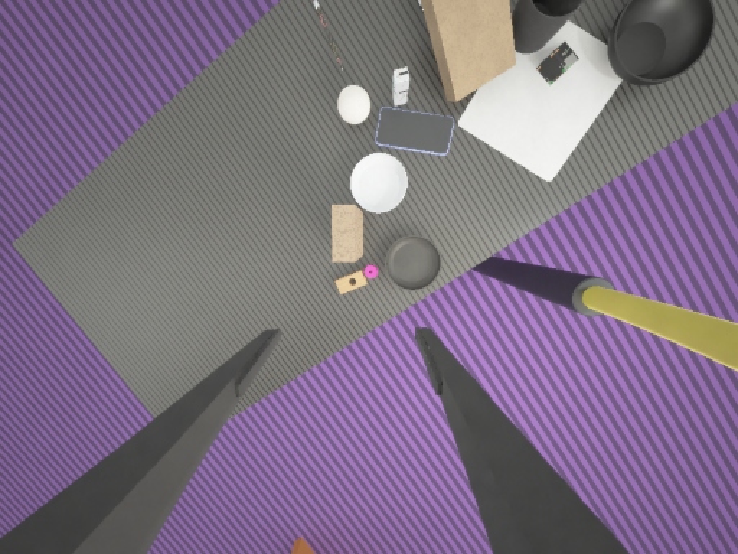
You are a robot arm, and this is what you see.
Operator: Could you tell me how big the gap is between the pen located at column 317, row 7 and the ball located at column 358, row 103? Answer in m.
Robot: about 0.057m
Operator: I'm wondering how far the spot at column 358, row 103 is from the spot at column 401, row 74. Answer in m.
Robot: about 0.092m
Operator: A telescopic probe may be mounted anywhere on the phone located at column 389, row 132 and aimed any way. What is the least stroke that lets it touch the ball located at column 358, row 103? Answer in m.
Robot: about 0.025m
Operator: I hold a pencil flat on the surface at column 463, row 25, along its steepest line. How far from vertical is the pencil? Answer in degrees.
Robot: about 59 deg
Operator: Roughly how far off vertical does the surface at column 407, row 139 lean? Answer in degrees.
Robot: about 90 deg
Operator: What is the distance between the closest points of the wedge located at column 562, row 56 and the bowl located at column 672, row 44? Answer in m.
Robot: about 0.042m
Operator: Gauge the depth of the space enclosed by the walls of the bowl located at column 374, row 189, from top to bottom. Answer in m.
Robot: about 0.026m
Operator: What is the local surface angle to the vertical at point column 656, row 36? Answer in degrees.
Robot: about 89 deg
